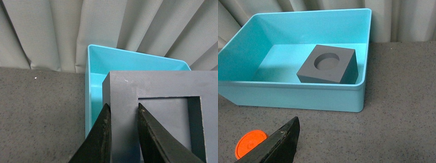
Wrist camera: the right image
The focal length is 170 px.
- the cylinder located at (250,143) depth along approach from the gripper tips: 0.090m
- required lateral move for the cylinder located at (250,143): left
